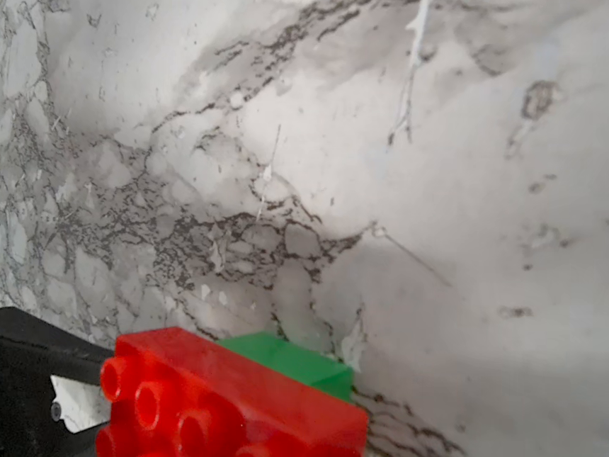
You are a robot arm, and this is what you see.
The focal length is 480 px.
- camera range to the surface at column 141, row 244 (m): 0.179
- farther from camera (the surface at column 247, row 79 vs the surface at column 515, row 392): surface at column 247, row 79
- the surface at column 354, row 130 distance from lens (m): 0.120
